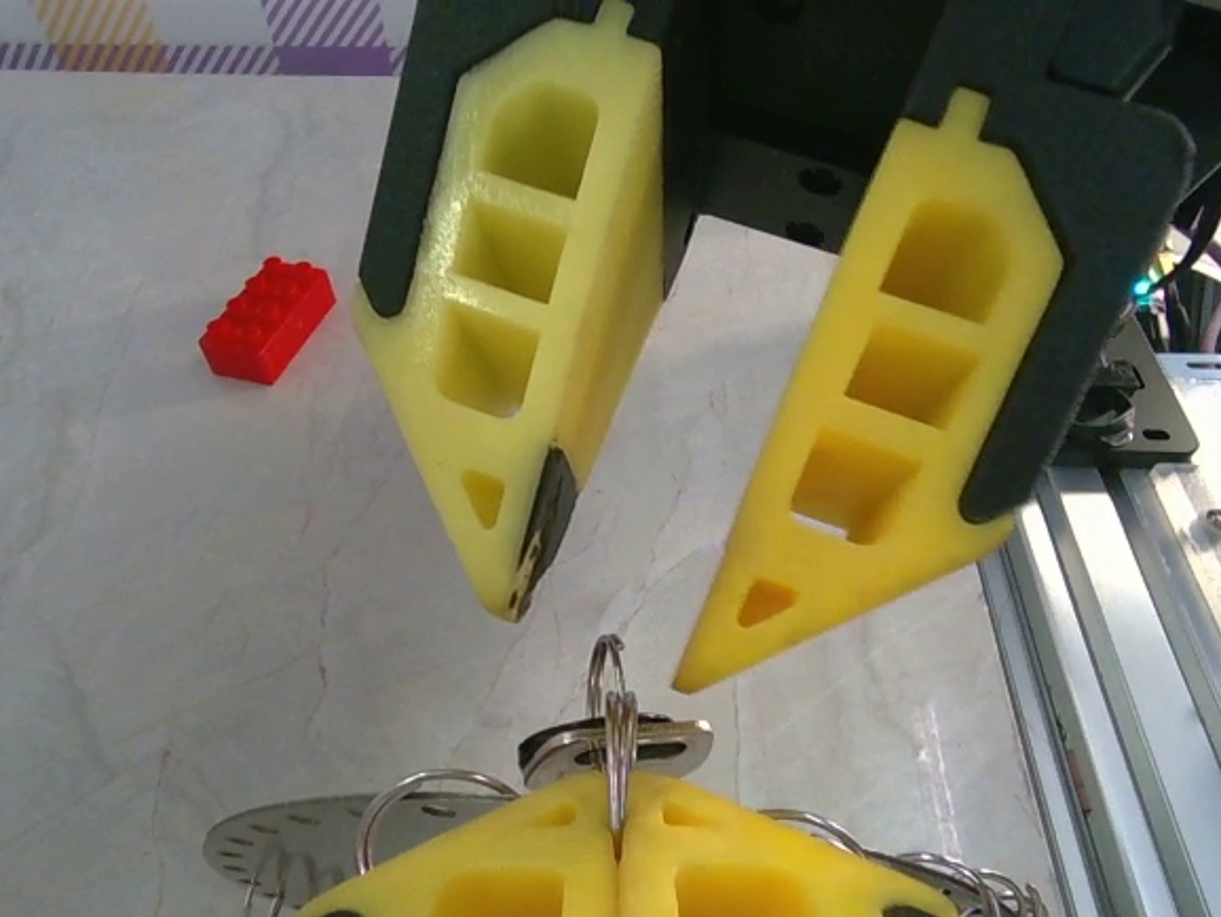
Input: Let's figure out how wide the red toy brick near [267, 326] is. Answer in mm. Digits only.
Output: 36
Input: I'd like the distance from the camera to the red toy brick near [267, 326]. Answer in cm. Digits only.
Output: 37.0
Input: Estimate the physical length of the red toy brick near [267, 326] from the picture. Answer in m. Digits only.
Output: 0.066
